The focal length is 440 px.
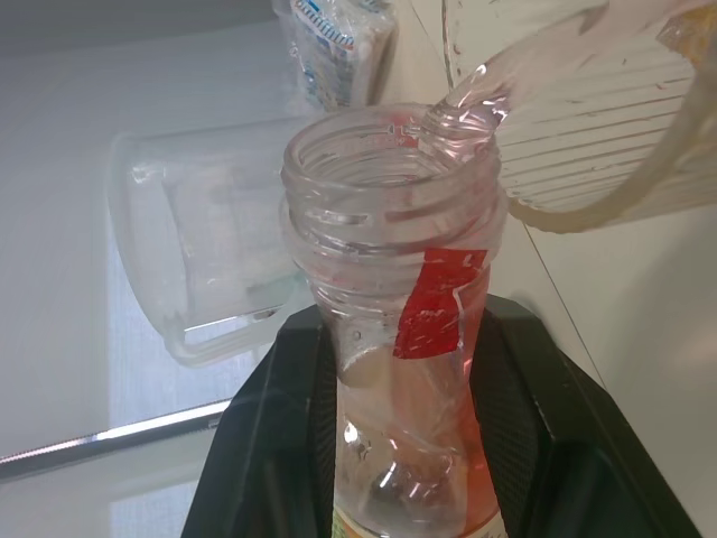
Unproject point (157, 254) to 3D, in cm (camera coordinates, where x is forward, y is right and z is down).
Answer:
(33.9, -15.5, -1.0)

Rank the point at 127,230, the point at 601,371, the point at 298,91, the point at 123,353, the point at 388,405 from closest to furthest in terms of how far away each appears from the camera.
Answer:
the point at 388,405 → the point at 601,371 → the point at 127,230 → the point at 298,91 → the point at 123,353

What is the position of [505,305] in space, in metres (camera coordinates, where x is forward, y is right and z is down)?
(0.078, 0.026, 0.006)

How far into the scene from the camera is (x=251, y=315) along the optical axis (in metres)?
0.360

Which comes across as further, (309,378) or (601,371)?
(601,371)

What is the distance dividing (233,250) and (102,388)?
56.0 cm

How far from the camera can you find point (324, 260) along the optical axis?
0.225ft

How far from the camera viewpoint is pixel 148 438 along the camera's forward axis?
718mm

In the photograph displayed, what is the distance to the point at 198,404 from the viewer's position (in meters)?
0.745

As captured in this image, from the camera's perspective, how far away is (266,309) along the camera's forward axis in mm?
360

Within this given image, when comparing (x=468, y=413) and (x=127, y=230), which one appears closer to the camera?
(x=468, y=413)

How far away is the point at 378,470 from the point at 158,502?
75.1cm

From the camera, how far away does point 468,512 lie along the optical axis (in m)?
0.094

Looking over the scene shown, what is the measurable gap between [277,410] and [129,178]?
0.347 metres

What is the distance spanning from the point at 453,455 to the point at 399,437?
0.46 inches

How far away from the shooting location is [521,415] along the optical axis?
0.063m

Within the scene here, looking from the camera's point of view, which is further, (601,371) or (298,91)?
(298,91)

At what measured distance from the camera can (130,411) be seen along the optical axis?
733 mm

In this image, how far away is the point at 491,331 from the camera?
7.4cm

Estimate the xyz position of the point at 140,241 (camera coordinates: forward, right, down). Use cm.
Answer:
(33.8, -16.8, -2.1)

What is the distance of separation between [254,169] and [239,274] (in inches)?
3.31

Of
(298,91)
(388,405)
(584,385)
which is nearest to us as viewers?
(584,385)
